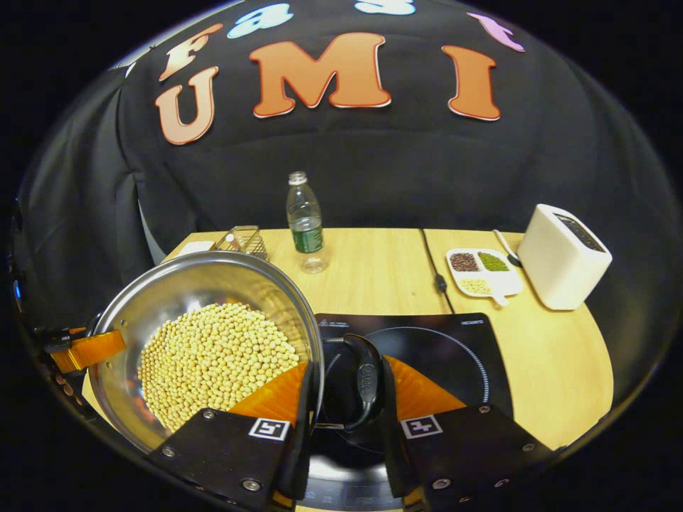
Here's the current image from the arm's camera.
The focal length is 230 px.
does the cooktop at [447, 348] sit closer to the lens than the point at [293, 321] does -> No.
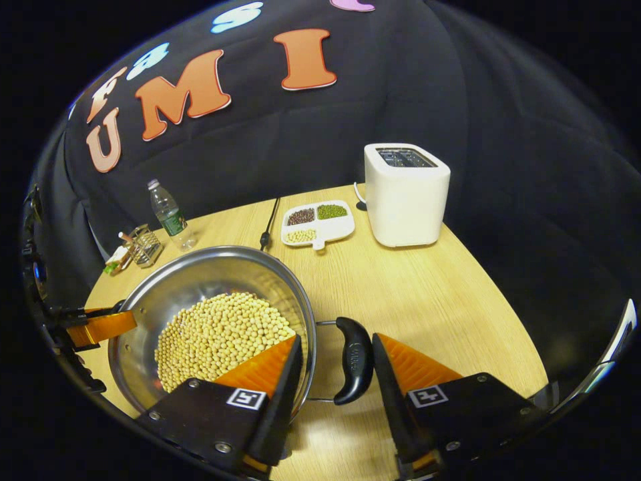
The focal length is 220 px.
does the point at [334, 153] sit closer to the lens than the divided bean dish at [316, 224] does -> No.
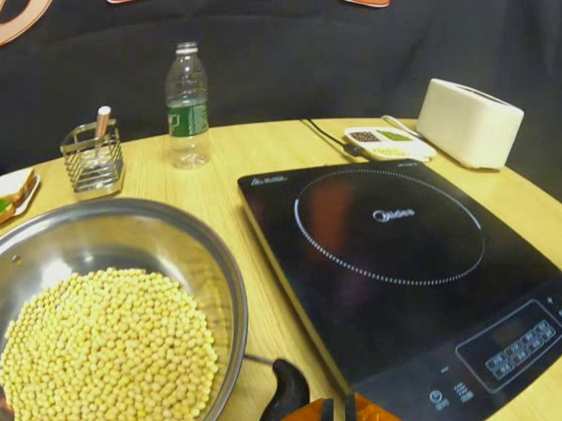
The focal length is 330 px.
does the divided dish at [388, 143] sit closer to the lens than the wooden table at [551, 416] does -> No.
